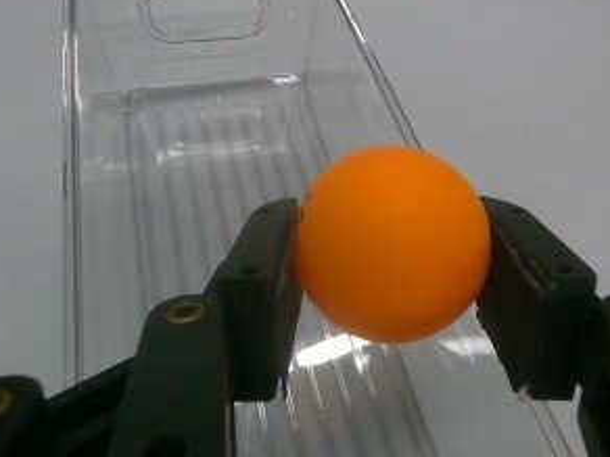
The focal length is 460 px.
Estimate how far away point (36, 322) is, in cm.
17.0
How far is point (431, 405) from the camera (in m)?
0.172
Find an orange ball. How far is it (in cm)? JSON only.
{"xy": [408, 286], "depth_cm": 7.7}
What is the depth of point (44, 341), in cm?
16.7
